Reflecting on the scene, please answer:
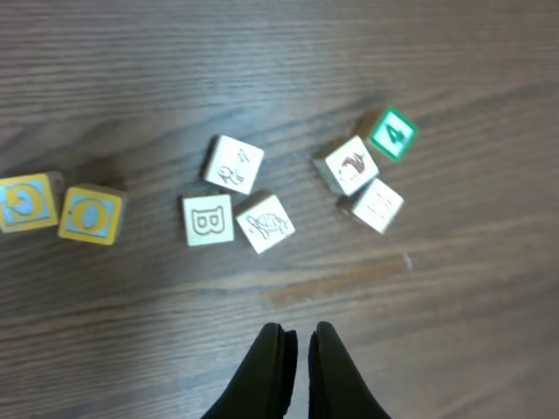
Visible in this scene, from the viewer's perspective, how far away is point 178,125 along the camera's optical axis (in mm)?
256

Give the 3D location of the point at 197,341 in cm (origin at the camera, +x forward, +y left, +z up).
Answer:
(28.2, 6.1, -9.8)

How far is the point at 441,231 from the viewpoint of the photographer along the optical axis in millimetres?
322

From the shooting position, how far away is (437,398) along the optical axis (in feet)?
1.14

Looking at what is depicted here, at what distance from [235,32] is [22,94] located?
0.14 meters

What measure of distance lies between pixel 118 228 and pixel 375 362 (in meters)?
0.24

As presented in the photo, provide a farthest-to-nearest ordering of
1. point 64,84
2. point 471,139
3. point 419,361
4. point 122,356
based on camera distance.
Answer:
point 419,361 > point 471,139 > point 122,356 > point 64,84

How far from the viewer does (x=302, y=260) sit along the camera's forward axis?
293 mm

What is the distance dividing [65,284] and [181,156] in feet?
0.38

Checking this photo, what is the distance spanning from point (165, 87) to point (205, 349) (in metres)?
0.19

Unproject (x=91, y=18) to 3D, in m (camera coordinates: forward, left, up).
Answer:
(0.234, 0.116, 0.118)

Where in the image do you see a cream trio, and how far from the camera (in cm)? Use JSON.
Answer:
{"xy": [232, 163], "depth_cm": 24.1}

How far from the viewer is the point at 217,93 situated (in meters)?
0.26

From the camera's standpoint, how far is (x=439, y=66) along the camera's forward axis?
30.0 cm

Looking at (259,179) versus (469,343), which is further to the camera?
(469,343)

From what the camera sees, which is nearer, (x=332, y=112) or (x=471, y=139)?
(x=332, y=112)

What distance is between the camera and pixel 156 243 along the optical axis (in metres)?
0.26

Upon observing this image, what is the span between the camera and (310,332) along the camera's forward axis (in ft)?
1.00
